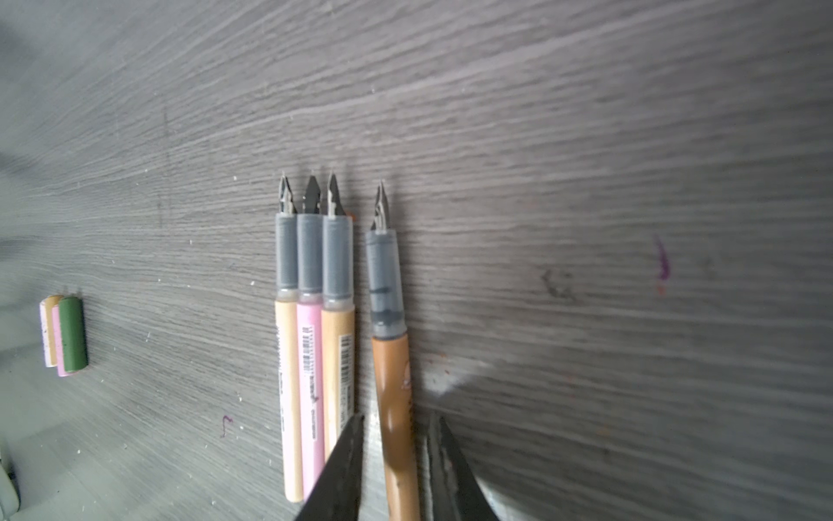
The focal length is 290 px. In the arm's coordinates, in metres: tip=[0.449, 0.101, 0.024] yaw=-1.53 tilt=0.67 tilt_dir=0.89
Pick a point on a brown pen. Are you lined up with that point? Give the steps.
Brown pen: pixel (391, 362)
Going straight down, the gripper lands at: (396, 429)
Offset right in the image ≈ 0.000 m
Offset up in the image ≈ 0.021 m
Image right, in the arm's axes = (cos(yaw), sin(yaw)) = (cos(-1.53), sin(-1.53)) = (0.041, -0.999)
Image up, in the arm's axes = (-sin(yaw), cos(yaw)) = (0.999, 0.041)
Move = offset right × image right + offset up × image up = 0.000 × (0.041, -0.999) + 0.021 × (0.999, 0.041) = (0.021, 0.001) m
Target = tip + move = (0.449, 0.101) + (0.021, 0.001) = (0.470, 0.102) m
Distance to move = √(0.021² + 0.001²) = 0.021 m
Lined up (within 0.02 m)? 0.021 ≥ 0.02, so no
